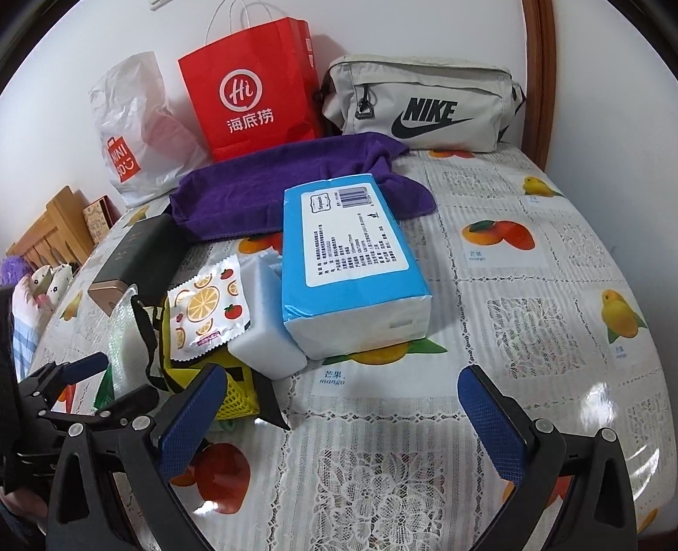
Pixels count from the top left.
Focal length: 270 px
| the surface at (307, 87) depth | 400 mm |
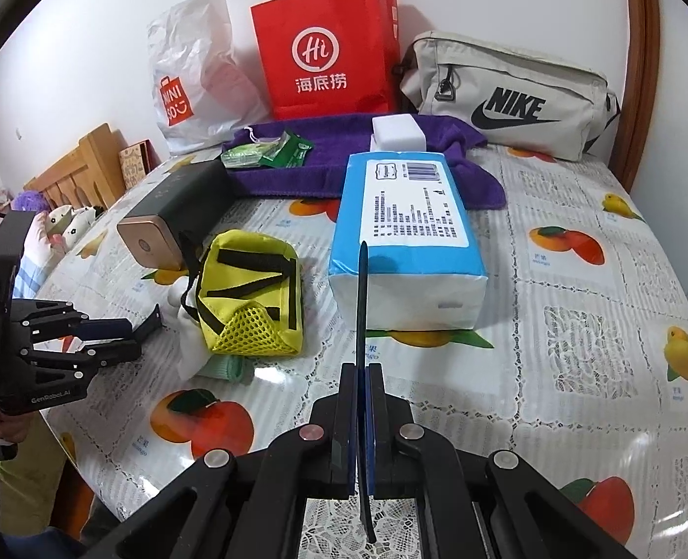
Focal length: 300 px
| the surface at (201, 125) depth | 485 mm |
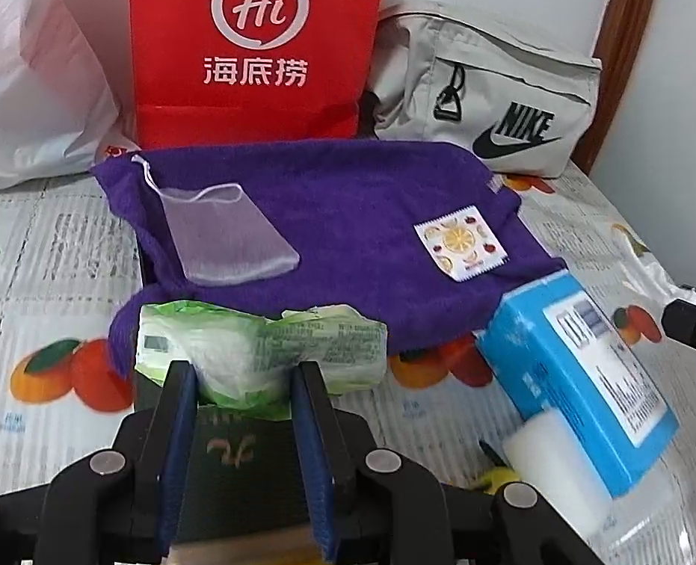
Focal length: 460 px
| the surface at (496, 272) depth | 379 mm |
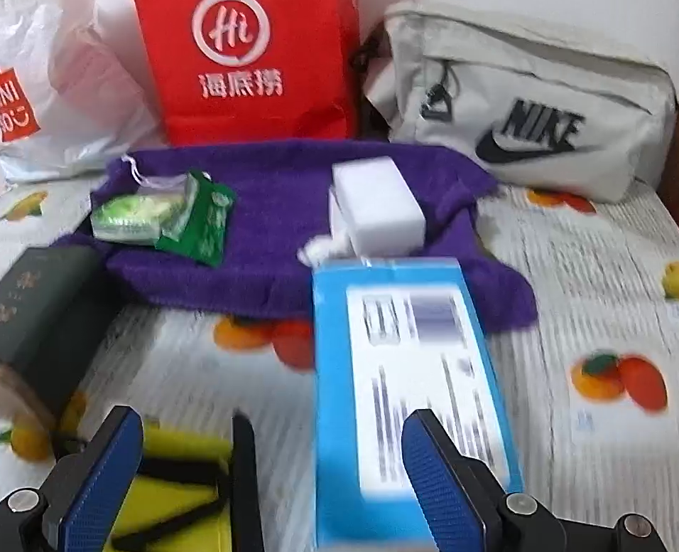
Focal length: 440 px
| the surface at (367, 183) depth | 325 mm |
